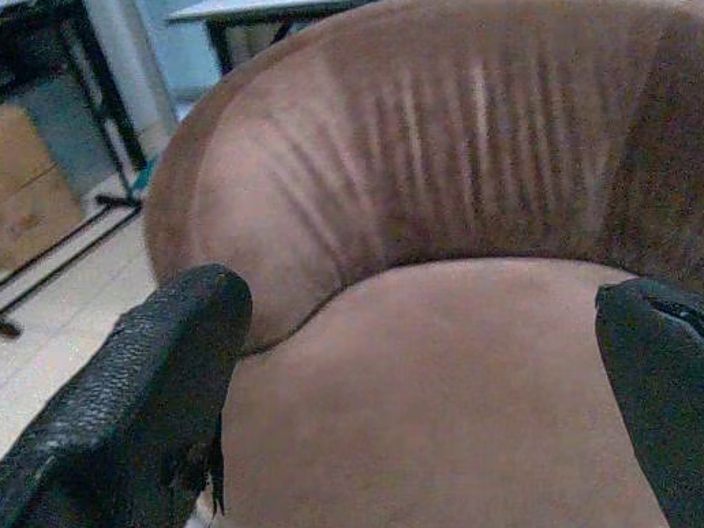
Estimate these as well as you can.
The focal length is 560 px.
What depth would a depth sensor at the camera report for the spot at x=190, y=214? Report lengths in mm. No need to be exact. ~698 mm
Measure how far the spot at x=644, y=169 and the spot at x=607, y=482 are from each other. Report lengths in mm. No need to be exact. ~388 mm
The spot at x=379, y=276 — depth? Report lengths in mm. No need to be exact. ~827 mm
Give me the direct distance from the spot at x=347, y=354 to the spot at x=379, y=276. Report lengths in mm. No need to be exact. ~172 mm
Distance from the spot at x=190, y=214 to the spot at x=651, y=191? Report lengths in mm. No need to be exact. ~575 mm
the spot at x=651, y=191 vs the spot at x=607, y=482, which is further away The spot at x=651, y=191
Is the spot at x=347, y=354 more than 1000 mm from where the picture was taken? No
